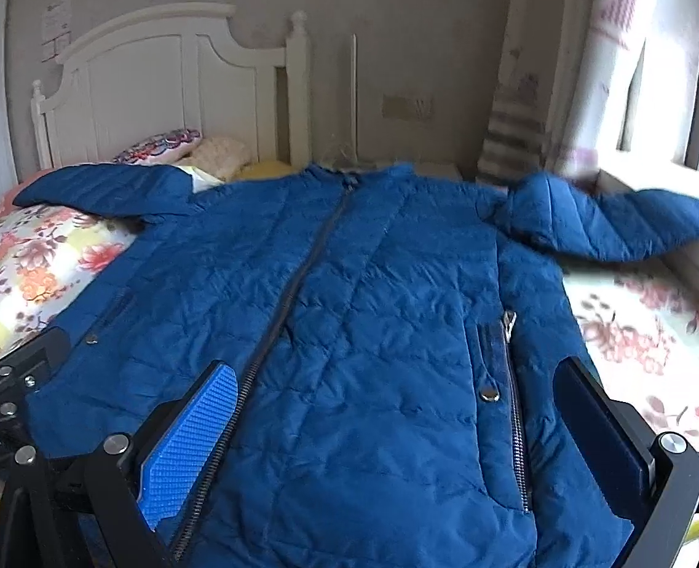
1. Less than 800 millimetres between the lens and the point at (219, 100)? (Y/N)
N.
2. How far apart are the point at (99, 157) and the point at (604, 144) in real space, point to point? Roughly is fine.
1898 millimetres.
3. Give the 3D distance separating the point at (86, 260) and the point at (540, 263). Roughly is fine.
600 millimetres.
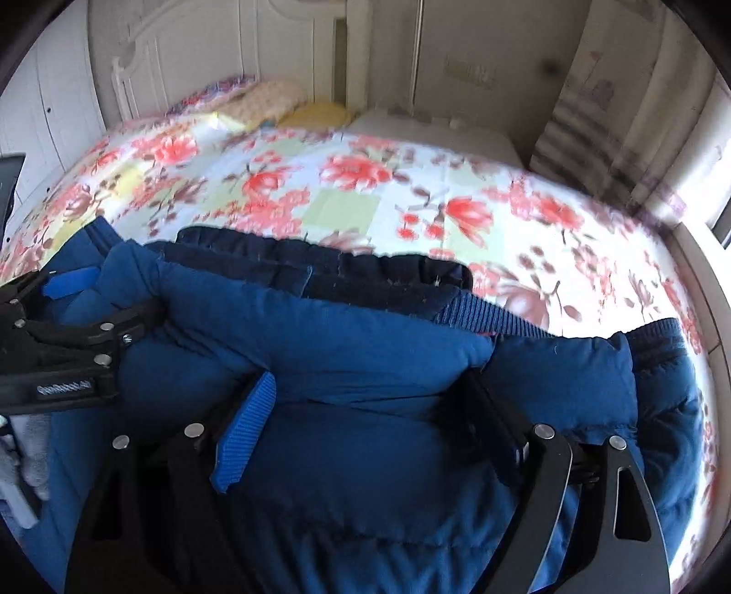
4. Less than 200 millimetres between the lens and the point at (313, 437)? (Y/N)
Y.
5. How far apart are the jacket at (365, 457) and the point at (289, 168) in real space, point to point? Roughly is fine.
285 millimetres.
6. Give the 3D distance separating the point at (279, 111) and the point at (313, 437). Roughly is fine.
955 millimetres.
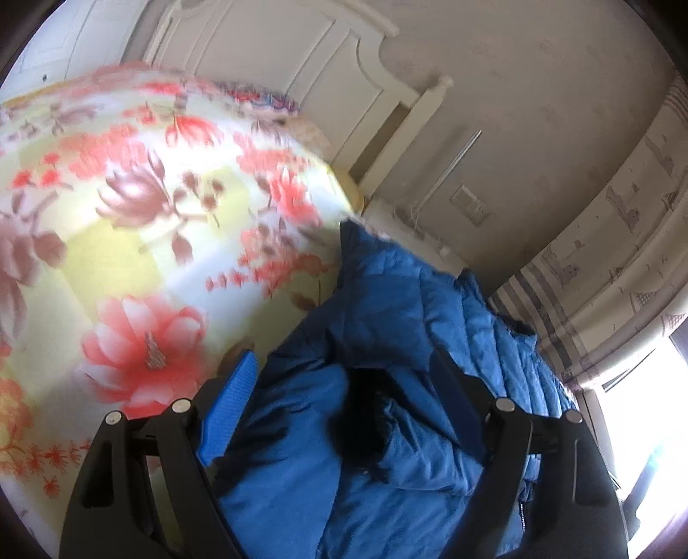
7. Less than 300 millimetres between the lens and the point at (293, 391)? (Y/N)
Y.
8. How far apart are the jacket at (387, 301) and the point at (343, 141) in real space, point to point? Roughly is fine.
923 millimetres.
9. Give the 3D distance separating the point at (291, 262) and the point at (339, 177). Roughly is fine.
747 millimetres.
